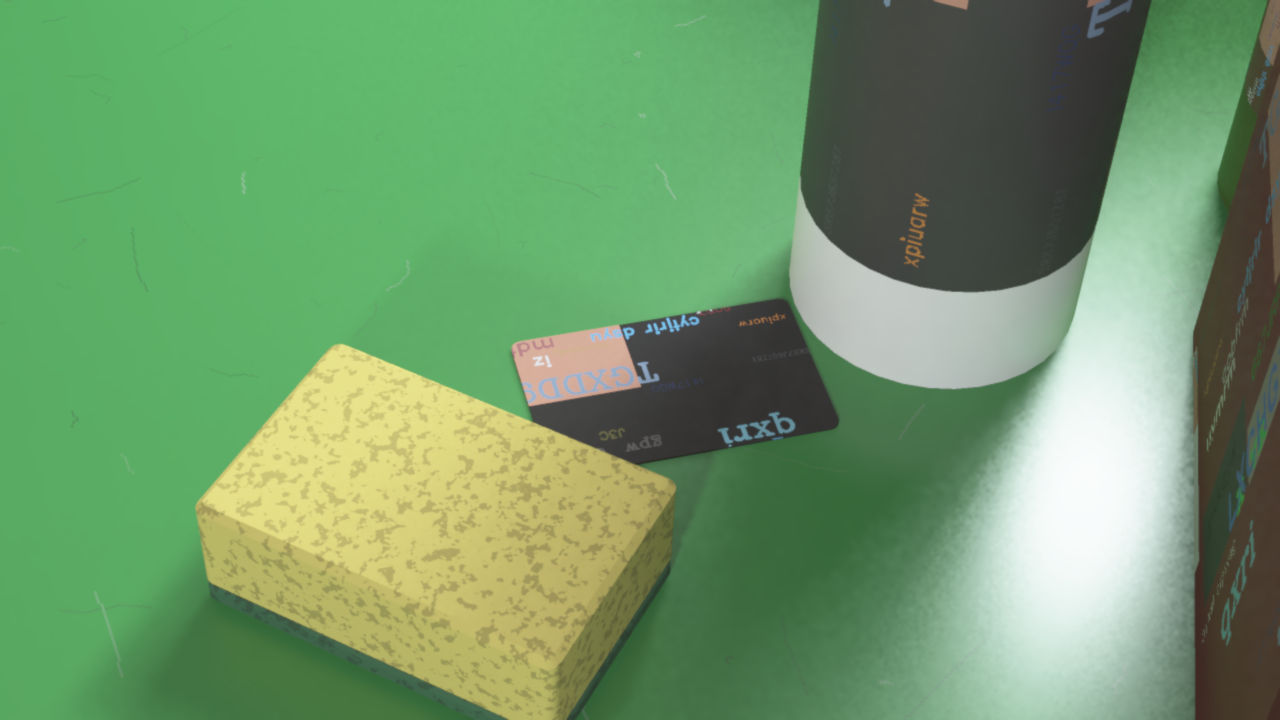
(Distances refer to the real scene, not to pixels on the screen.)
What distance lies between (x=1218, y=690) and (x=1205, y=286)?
177 millimetres

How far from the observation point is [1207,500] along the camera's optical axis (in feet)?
2.04

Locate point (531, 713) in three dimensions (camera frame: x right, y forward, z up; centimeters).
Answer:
(-2.7, 57.0, -8.8)

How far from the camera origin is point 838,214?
0.65m

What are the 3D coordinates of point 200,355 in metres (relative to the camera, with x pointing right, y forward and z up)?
(-0.129, 0.671, 0.001)

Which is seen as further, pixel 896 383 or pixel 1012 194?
pixel 896 383

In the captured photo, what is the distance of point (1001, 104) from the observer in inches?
23.32

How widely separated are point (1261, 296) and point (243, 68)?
0.35 meters

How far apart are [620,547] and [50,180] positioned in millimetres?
253

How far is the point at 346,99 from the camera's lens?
29.60 inches

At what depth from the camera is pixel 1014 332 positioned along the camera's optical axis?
0.66 meters

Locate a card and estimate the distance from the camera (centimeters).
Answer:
[678, 383], 66.8 centimeters

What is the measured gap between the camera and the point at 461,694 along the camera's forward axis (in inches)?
22.83

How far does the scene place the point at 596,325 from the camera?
2.246 ft

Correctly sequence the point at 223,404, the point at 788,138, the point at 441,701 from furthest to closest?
the point at 788,138 → the point at 223,404 → the point at 441,701

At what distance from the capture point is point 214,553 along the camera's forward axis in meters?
0.59

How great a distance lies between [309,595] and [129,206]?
0.607 ft

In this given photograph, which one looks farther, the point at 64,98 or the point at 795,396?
the point at 64,98
